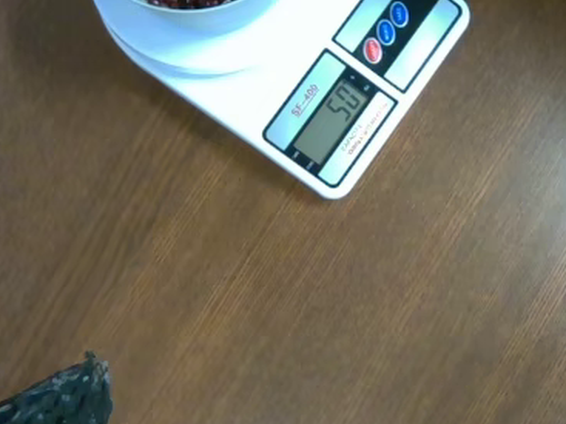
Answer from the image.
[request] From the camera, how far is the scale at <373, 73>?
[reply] I'd say 305 millimetres.
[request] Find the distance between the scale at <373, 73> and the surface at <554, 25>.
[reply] That's roughly 129 millimetres.
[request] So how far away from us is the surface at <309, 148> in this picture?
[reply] 304 millimetres or so.
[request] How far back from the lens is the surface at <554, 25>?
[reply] Close to 312 millimetres.
